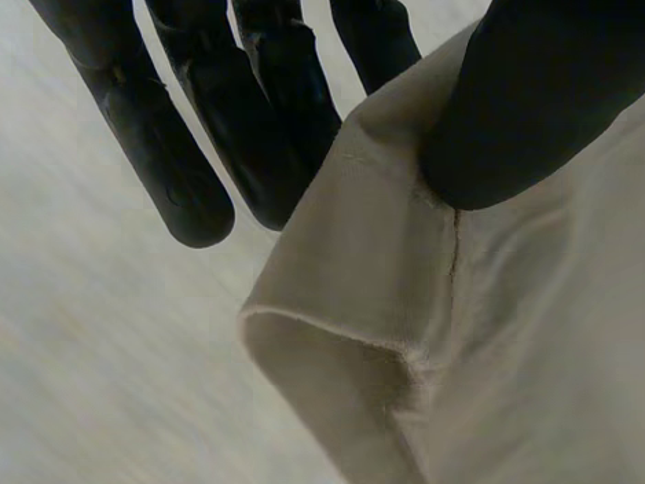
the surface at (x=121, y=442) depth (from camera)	24.9 inches.
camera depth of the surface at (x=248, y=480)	26.1 inches.
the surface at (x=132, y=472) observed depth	24.9 inches.
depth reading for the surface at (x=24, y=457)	23.9 inches.
